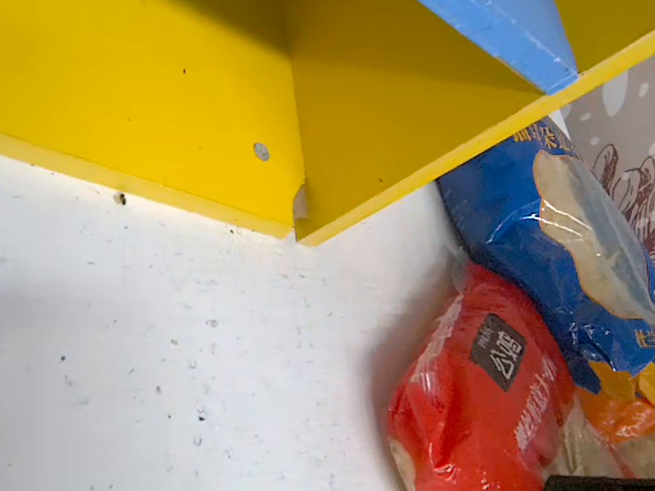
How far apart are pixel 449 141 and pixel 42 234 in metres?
0.166

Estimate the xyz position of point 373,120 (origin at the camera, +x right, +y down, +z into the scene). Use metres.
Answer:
(0.019, -0.055, 0.293)

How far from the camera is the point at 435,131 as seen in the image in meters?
0.267

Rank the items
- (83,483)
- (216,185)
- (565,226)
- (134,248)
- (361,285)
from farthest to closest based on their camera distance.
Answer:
1. (565,226)
2. (361,285)
3. (216,185)
4. (134,248)
5. (83,483)

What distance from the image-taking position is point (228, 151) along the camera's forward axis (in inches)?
11.09

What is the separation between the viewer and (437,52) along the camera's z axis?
27.3cm

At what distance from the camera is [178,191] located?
0.251m

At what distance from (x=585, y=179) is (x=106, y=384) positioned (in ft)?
1.250

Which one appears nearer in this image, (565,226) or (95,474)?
(95,474)

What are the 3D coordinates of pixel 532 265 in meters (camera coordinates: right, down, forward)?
(0.120, 0.013, 0.390)

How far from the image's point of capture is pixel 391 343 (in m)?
0.343

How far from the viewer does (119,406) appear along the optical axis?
206mm

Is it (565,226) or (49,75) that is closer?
(49,75)

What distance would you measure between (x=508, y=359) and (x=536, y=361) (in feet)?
0.082

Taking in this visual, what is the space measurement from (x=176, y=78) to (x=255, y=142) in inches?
1.92

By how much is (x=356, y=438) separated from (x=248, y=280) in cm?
9.0

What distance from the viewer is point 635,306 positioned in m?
0.411

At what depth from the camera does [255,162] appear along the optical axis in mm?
292

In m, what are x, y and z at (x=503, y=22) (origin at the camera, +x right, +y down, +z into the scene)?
(0.051, -0.063, 0.197)

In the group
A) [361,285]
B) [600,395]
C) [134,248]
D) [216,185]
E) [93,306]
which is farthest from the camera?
[600,395]

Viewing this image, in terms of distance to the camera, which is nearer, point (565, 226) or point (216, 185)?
point (216, 185)

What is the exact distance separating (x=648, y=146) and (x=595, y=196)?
32.8cm

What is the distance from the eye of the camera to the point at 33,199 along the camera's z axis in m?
0.210
